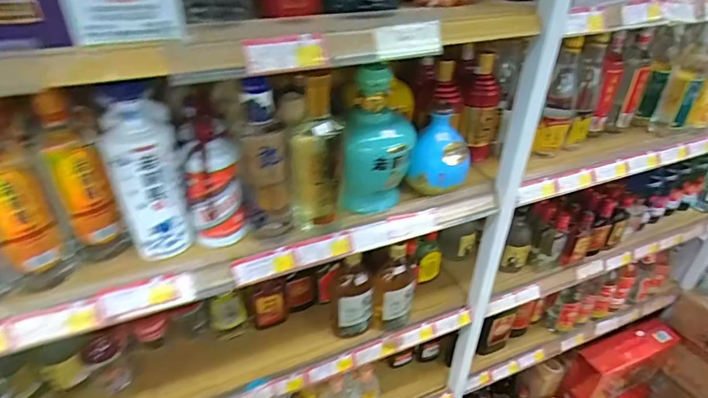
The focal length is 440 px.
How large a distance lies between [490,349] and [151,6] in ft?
3.74

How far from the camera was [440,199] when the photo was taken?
74.1 cm

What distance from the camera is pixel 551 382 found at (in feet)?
4.69

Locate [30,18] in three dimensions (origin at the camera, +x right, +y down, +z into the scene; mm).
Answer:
(-293, -164, 398)

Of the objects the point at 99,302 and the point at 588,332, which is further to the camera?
the point at 588,332

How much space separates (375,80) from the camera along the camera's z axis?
0.63 metres

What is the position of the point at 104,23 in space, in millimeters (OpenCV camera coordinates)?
(-238, -167, 418)

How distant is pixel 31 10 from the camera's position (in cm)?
39.4

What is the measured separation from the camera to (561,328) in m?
1.26

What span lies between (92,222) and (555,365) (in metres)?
1.38

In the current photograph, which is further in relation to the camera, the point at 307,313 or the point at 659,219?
the point at 659,219

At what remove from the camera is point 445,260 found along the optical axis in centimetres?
105.4

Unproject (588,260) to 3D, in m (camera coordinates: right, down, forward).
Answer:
(0.565, 0.148, 1.056)

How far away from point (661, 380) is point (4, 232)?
180.7cm

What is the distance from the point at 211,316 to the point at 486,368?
0.76 metres

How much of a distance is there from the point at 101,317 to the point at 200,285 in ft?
0.41

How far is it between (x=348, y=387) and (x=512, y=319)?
503 mm

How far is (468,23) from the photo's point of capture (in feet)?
1.85

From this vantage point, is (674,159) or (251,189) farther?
(674,159)

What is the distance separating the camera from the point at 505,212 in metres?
0.81

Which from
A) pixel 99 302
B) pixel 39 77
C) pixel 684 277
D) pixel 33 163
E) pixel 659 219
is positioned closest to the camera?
pixel 39 77

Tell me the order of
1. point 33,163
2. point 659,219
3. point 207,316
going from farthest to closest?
point 659,219, point 207,316, point 33,163

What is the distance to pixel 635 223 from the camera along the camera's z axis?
1122 millimetres
